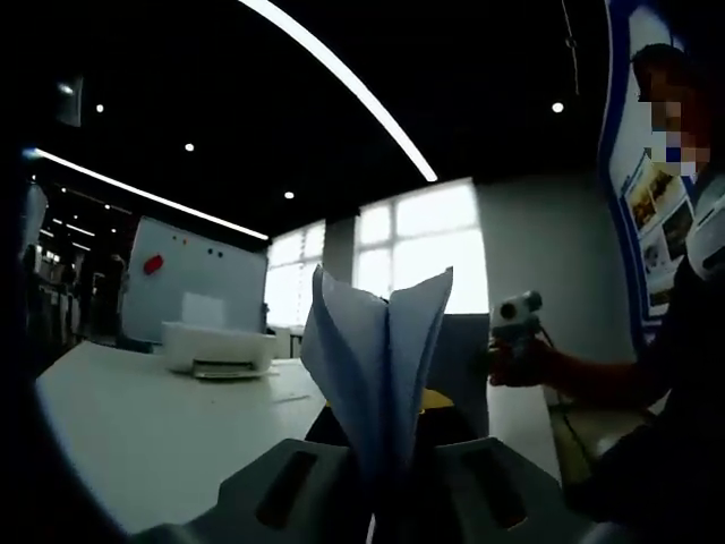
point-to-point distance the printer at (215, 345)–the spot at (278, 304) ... 12.1 ft
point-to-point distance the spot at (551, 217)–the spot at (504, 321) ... 8.2 ft
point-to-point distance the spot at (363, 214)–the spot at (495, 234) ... 6.3 ft
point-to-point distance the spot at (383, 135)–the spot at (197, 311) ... 7.9 ft
